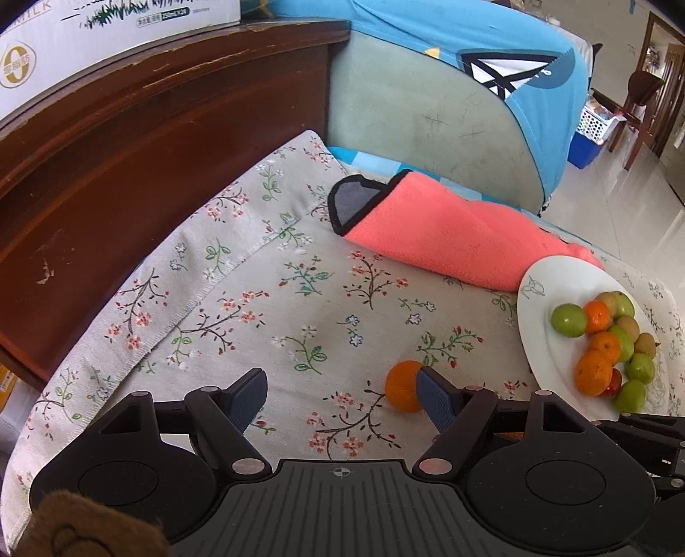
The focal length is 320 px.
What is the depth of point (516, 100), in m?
0.268
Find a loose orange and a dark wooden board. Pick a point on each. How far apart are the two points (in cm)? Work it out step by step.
Loose orange: pixel (400, 387), depth ≈ 17.8 cm
Dark wooden board: pixel (128, 171), depth ≈ 17.4 cm
Gap across the image ≈ 23.0 cm
Depth gap = 17.8 - 17.4 = 0.4 cm
Distance = sqrt(gap across the image^2 + depth gap^2) = sqrt(23.0^2 + 0.4^2) = 23.0 cm
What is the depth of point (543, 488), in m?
0.046
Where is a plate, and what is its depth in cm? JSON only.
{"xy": [552, 279], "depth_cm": 25.3}
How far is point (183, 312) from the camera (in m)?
0.220
